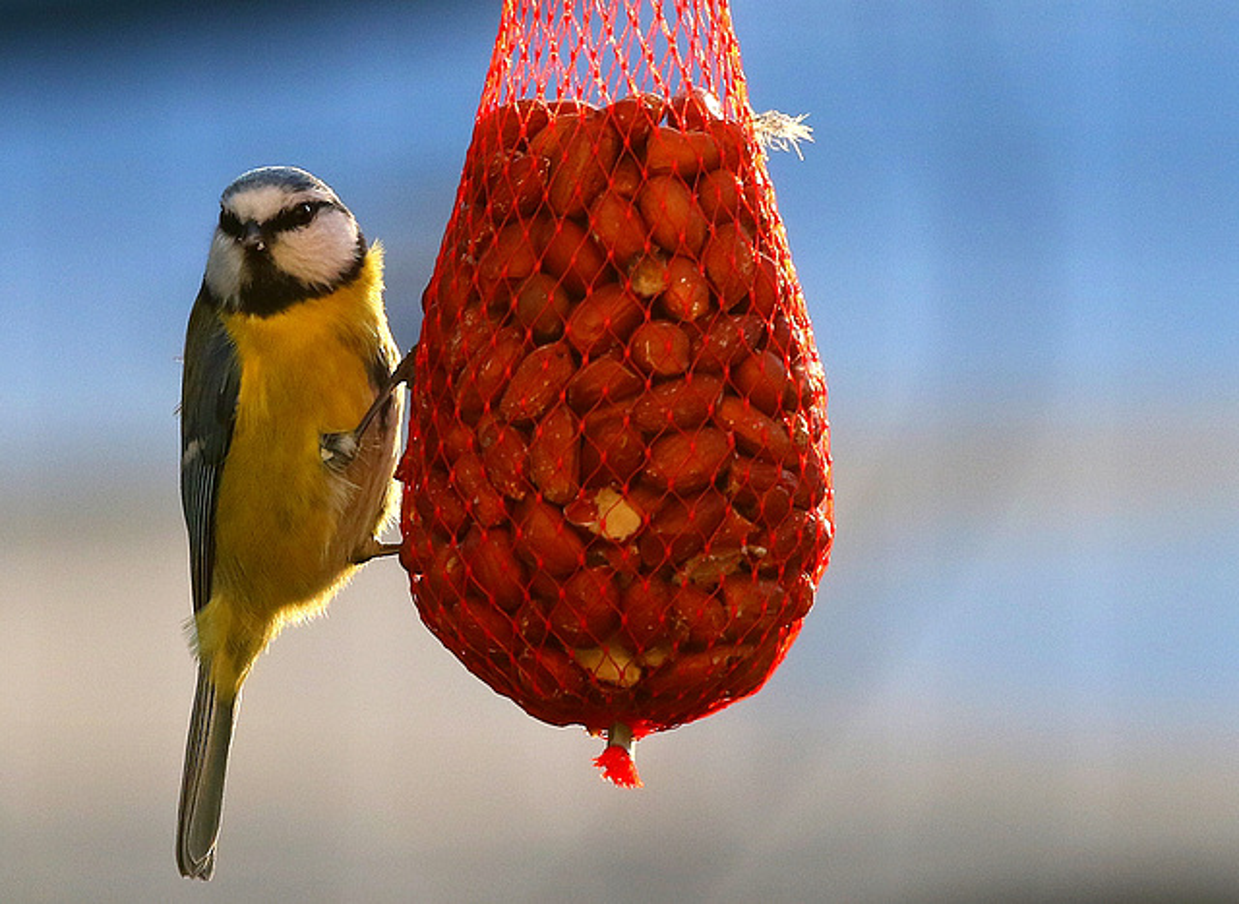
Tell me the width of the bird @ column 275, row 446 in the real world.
Around 1.3 in
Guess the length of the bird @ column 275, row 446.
Around 4.3 in
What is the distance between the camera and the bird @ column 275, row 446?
Around 15.0 in
